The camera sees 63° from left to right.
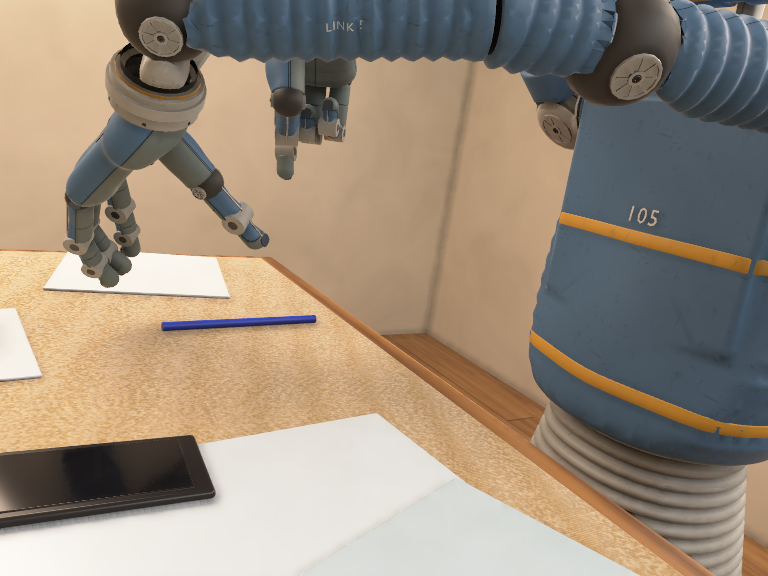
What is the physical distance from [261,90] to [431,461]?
235.6cm

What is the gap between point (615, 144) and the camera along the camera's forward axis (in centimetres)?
98.7

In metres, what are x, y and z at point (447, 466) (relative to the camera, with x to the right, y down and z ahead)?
(0.059, 0.165, 0.574)

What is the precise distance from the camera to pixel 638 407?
0.914 m

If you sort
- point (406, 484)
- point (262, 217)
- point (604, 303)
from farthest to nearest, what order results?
1. point (262, 217)
2. point (604, 303)
3. point (406, 484)

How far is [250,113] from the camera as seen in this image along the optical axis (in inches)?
103.74

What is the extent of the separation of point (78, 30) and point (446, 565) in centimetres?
243.1

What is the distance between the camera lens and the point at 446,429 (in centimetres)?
64.7

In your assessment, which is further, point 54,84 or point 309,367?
point 54,84

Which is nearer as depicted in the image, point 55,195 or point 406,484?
point 406,484

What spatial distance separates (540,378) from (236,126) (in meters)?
1.968

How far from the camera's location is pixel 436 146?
10.284 feet

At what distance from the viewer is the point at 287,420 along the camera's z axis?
615 mm

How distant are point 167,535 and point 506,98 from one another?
9.089 ft

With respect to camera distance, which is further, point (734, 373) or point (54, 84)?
point (54, 84)

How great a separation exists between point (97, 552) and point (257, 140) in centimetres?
245.1

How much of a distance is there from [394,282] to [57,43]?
71.01 inches

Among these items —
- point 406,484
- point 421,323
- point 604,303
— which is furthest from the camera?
point 421,323

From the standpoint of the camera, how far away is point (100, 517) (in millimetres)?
428

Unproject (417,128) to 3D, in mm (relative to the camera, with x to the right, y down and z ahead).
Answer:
(164, -783, 3052)

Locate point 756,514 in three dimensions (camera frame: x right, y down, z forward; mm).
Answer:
(1142, 695, 1907)

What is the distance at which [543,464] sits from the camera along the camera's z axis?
0.615m

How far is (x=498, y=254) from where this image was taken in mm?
2930
